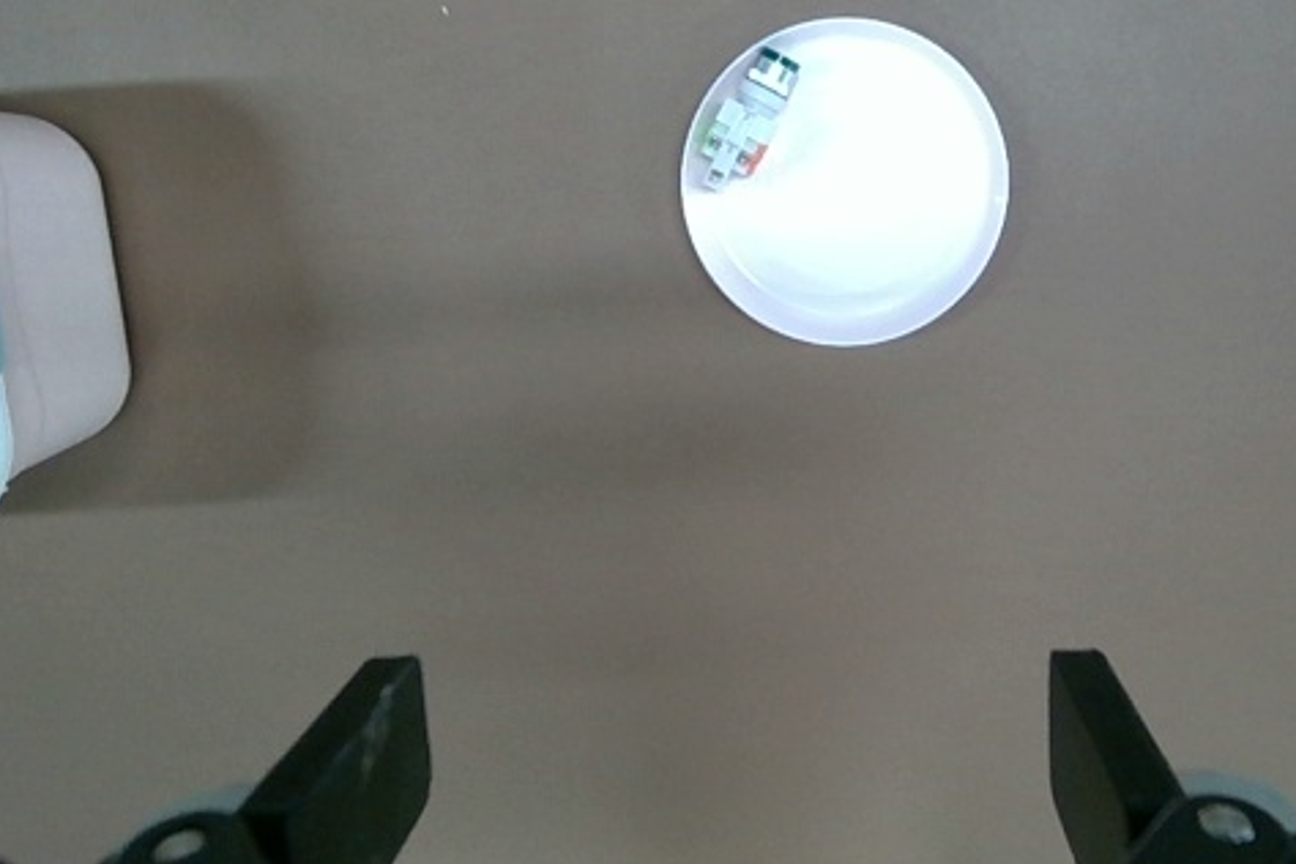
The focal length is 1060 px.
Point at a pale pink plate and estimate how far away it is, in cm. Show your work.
Position in the image: (881, 217)
Endpoints: (679, 184), (1010, 184)
Span in pixels = 1010 − 679 = 331 px
True span ≈ 18.9 cm
Depth = focal length × true span / span in pixels = 1060 × 18.9 / 331 = 60.5 cm
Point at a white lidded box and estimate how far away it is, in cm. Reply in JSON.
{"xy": [23, 315], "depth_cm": 53.8}
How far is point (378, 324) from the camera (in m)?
0.640
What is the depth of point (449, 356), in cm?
64.1
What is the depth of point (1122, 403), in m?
0.626
